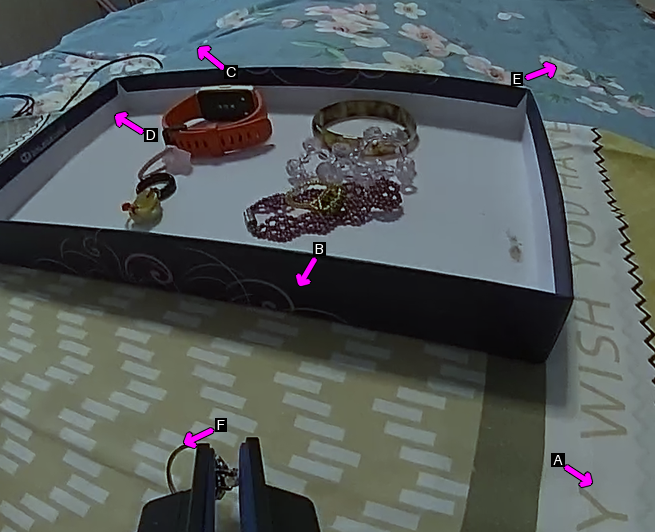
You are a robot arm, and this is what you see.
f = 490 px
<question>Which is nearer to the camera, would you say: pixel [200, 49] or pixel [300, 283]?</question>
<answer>pixel [300, 283]</answer>
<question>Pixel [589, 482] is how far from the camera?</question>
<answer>approximately 12.7 cm</answer>
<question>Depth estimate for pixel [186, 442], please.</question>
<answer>approximately 14.3 cm</answer>
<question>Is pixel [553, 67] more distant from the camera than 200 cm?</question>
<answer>no</answer>
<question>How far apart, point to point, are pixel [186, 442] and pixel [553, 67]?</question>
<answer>approximately 82.3 cm</answer>
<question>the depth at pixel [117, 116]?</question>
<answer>approximately 34.8 cm</answer>
